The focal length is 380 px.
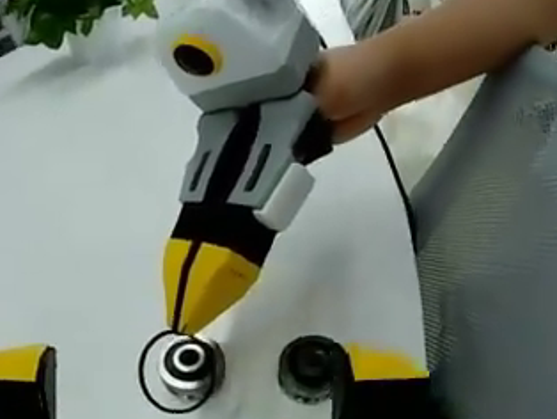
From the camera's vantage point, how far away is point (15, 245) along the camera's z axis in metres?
0.303

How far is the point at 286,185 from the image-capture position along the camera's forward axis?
0.570ft

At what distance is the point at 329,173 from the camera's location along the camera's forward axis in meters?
0.400

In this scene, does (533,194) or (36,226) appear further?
(36,226)

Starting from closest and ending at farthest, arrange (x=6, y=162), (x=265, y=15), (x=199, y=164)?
(x=265, y=15) < (x=199, y=164) < (x=6, y=162)

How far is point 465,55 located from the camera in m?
0.245

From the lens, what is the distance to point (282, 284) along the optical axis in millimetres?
285

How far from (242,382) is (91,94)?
584 mm

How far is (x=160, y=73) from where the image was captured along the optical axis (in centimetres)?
66.3

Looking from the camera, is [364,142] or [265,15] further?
[364,142]

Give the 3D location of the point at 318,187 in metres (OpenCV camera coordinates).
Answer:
(0.041, -0.022, 0.381)

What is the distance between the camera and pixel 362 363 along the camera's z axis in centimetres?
10.4

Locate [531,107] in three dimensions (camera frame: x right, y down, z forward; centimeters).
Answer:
(20.0, -7.1, 23.5)

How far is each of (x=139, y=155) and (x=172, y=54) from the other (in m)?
0.282

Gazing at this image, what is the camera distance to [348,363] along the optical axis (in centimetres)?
10.5

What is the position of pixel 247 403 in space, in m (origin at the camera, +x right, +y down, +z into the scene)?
(-0.015, 0.121, 0.211)

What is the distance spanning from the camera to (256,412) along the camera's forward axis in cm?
20.6

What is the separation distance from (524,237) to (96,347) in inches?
12.23

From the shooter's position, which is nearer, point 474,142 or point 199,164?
point 199,164

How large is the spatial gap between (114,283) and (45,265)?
2.99 inches

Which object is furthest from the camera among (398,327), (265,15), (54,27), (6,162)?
(54,27)

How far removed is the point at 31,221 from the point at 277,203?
0.302 meters

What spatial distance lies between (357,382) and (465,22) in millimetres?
263
